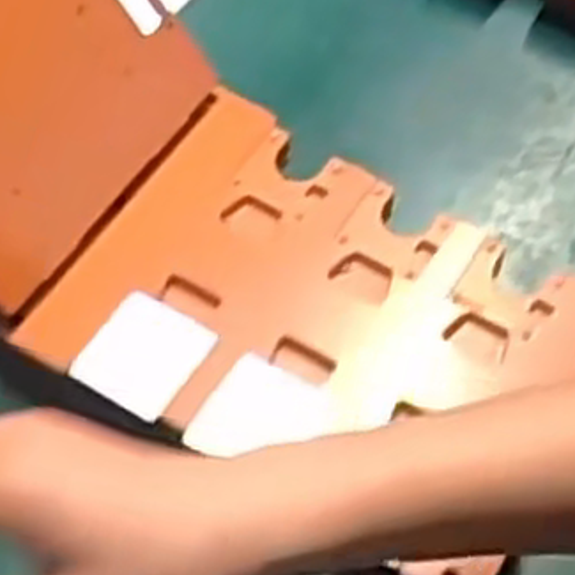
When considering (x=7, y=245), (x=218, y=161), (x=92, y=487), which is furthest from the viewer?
(x=218, y=161)

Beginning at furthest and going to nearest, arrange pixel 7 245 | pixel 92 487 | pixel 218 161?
1. pixel 218 161
2. pixel 7 245
3. pixel 92 487

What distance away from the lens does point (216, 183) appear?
617mm

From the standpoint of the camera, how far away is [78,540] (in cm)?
40.0

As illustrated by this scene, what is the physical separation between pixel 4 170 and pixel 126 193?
0.058 metres

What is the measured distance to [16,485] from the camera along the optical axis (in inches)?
15.91

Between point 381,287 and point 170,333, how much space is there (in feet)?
0.320

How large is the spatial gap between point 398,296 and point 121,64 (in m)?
0.167

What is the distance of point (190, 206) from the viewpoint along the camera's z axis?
0.610 metres

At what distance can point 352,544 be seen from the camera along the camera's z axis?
42.0 cm

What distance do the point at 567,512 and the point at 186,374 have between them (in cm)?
19.5

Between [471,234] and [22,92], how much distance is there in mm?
216

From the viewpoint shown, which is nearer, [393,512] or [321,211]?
[393,512]

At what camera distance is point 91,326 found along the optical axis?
0.577m

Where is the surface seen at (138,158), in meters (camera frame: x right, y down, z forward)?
(-0.069, -0.060, 0.609)

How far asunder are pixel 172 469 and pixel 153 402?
0.137 m

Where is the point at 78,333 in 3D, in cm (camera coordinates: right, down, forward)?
(-9.1, 2.0, 57.5)

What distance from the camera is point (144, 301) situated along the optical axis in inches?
22.96

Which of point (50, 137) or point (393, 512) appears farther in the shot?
point (50, 137)

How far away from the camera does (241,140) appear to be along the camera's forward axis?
2.076ft

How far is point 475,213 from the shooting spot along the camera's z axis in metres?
0.659

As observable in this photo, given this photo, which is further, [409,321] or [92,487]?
[409,321]

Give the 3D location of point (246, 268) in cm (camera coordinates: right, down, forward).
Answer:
(-1.9, -0.9, 60.0)
